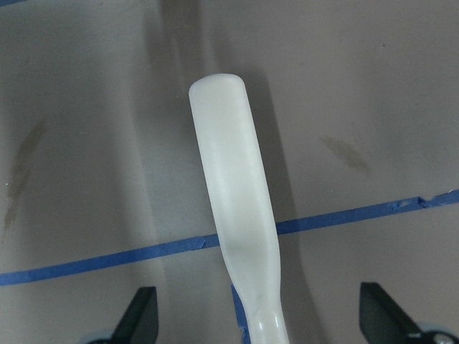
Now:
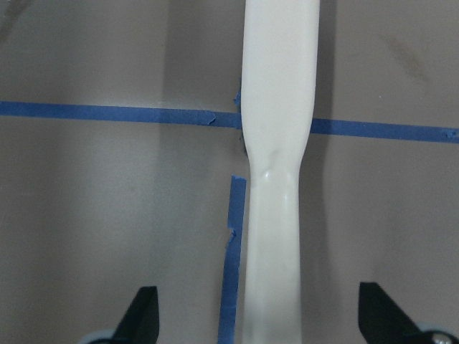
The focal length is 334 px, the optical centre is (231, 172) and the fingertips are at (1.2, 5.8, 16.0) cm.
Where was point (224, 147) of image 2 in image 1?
[218, 263]
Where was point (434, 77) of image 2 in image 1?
[371, 162]
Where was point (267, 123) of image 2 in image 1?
[248, 273]
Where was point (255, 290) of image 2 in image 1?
out of view
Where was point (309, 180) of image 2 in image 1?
[291, 273]
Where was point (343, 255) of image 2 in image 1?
[334, 328]
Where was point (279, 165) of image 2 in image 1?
[265, 309]
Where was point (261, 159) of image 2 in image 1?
[250, 304]
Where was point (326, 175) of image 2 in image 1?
[305, 267]
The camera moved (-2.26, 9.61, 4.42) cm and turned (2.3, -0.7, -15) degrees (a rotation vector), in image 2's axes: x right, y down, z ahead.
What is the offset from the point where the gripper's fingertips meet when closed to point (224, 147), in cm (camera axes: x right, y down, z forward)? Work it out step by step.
In image 1: (218, 263)
Lens distortion: small
Without the rotation = (218, 263) rotated by (-2.3, 0.7, 15) degrees = (197, 271)
Disparity in y = 271 - 147 = 124 px
Pixels from centre = 271 - 172 = 99 px
Depth = (focal length × move down - pixels from centre × move ahead) / disparity = (334 × 9.61 - 99 × 4.42) / 124 = (3209.74 - 437.58) / 124 = 2772.16 / 124 = 22.4 cm
Right of the camera = (x - centre x) × depth / focal length = (224 - 231) × 22.4 / 334 = -0.5 cm
Down from the camera = (y - centre y) × depth / focal length = (147 - 172) × 22.4 / 334 = -1.7 cm
Offset = (right, down, depth) - fingertips = (-0.5, -1.7, 22.4) - (1.2, 5.8, 16.0) = (-1.7, -7.5, 6.4) cm
Is that point where the fingertips would close? no
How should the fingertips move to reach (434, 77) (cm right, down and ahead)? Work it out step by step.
In image 1: (371, 162)
Lens distortion: small
Without the rotation = (371, 162) rotated by (-2.3, 0.7, 15) degrees = (372, 213)
Disparity in y = 213 - 77 = 136 px
Pixels from centre = 213 - 172 = 41 px
Depth = (focal length × move down - pixels from centre × move ahead) / disparity = (334 × 9.61 - 41 × 4.42) / 136 = (3209.74 - 181.22) / 136 = 3028.52 / 136 = 22.3 cm
Right of the camera = (x - centre x) × depth / focal length = (434 - 231) × 22.3 / 334 = 13.6 cm
Down from the camera = (y - centre y) × depth / focal length = (77 - 172) × 22.3 / 334 = -6.3 cm
Offset = (right, down, depth) - fingertips = (13.6, -6.3, 22.3) - (1.2, 5.8, 16.0) = (12.4, -12.1, 6.3) cm
Is that point where the fingertips would close? no
